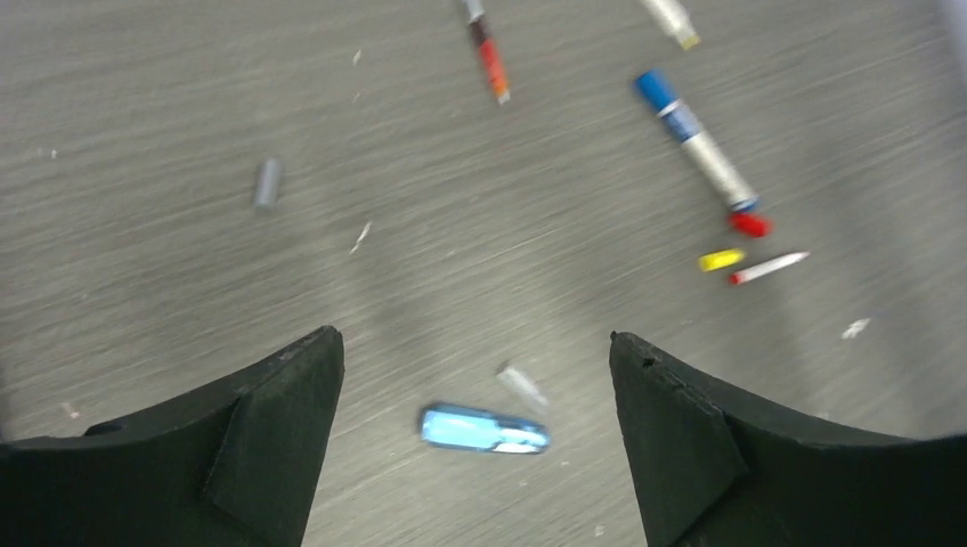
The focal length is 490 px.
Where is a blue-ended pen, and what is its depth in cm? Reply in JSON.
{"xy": [733, 188], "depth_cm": 40.4}
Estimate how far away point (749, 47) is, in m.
0.438
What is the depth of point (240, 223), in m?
0.302
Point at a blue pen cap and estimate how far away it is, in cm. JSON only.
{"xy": [652, 86], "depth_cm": 38.7}
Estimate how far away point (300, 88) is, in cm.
31.9
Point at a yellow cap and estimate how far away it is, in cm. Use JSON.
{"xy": [716, 261], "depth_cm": 39.8}
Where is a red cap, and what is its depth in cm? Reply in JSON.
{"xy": [754, 225], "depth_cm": 40.9}
